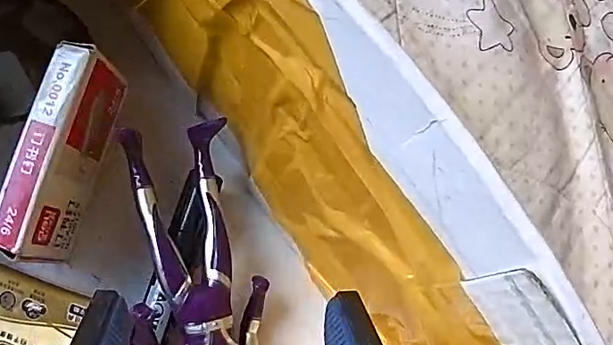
In which direction, left or right, would the box @ (48, 183) travel across the frame if it were brought toward the middle?
1. right
2. left
=> 1. right
From the point of view of a person staring straight into this camera, is the box @ (48, 183) toward their left or right?
1. left
2. right
=> 2. right
